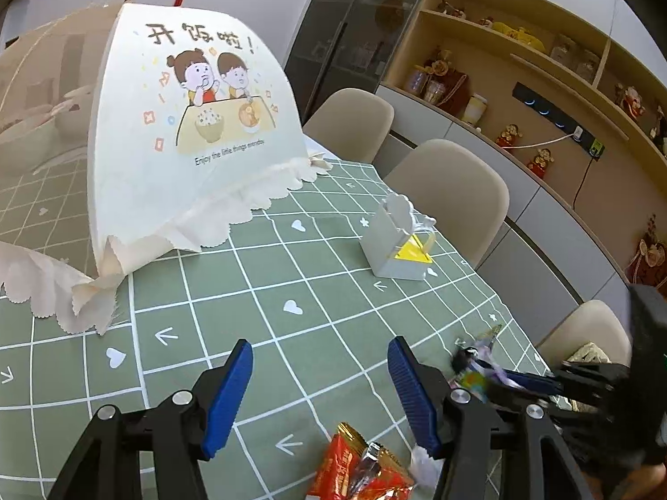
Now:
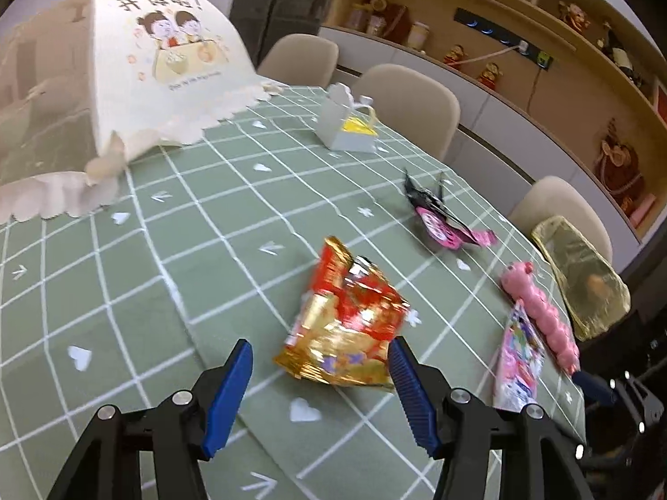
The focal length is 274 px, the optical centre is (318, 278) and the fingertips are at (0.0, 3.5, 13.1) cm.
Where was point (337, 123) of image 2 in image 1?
[391, 249]
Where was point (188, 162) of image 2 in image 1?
[204, 281]
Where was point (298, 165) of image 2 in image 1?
[336, 306]
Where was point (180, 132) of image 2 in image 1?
[201, 228]
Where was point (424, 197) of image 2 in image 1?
[471, 358]
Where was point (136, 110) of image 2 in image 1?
[147, 194]
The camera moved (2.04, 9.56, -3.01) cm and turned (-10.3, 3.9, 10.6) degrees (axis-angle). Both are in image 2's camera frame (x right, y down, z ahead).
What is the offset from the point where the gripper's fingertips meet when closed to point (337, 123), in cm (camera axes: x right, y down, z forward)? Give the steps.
In image 1: (391, 249)
Lens distortion: too large to triangulate
Estimated depth ≈ 28.3 cm
Right of the camera ≈ 2.2 cm
Down from the camera ≈ -18.1 cm
Offset = (right, down, depth) - fingertips = (2.2, -18.1, 28.3) - (0.0, 3.5, 13.1) = (2.2, -21.6, 15.2) cm
Between the fingers? no
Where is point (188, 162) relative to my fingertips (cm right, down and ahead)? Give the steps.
In image 1: (204, 281)
Lens distortion: too large to triangulate
Estimated depth ≈ 22.2 cm
Right of the camera ≈ -12.4 cm
Down from the camera ≈ -11.0 cm
Offset = (right, down, depth) - fingertips = (-12.4, -11.0, 22.2) - (0.0, 3.5, 13.1) = (-12.4, -14.5, 9.1) cm
Between the fingers? no
